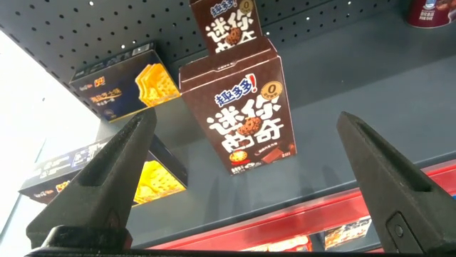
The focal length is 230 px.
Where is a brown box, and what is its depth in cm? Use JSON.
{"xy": [233, 89], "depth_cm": 20.5}
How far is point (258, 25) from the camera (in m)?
0.374
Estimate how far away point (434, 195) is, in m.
0.074
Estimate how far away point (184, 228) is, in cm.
28.8
